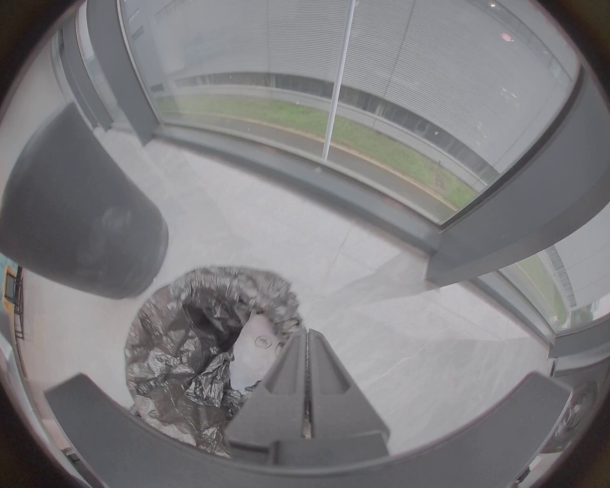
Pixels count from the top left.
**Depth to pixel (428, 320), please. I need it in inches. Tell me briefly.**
Roughly 14 inches.

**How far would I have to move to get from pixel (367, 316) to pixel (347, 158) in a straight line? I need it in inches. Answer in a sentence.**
That's roughly 16 inches.

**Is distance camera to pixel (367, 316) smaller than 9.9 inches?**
Nope

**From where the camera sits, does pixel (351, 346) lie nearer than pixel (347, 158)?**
Yep

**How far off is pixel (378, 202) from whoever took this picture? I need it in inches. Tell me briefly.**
17 inches.

